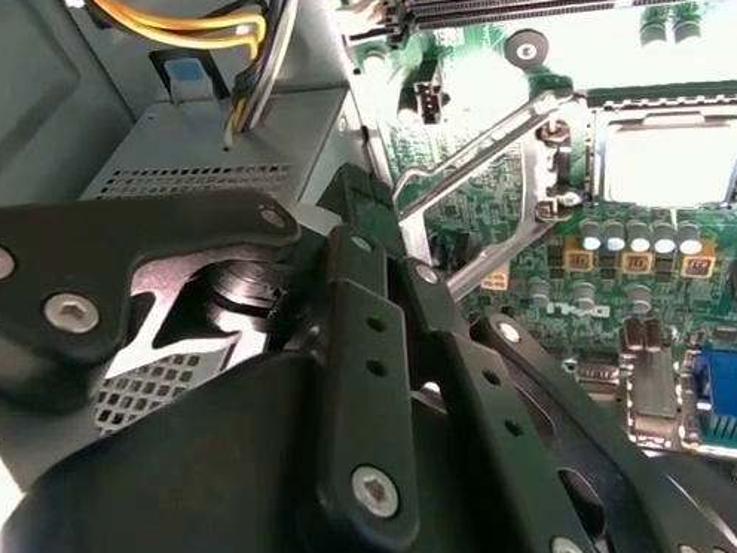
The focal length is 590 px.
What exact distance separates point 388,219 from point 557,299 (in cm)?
12.5

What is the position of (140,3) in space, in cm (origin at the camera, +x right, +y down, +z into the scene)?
(-7.8, -9.3, 19.0)

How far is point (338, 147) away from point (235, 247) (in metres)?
0.098

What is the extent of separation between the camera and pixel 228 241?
0.332 feet

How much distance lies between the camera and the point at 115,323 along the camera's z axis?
7.4 cm

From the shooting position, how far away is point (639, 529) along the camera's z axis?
9.0 centimetres

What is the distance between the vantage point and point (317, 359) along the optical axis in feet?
0.290

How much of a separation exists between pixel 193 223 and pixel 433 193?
0.119 meters

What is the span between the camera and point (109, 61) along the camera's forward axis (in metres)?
0.213

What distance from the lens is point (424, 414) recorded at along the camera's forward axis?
9.5cm

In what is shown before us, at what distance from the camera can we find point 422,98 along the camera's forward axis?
0.171m

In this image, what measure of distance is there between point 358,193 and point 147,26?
0.063 meters

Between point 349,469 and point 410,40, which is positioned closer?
point 349,469

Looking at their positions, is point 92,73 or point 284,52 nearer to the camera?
point 284,52

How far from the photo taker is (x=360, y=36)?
0.521 feet

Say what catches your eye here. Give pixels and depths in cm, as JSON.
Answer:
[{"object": "cpu", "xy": [675, 159], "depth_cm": 17.0}]

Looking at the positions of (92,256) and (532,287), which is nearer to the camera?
(92,256)

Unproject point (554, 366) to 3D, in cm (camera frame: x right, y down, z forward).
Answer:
(3.7, 1.8, 12.0)
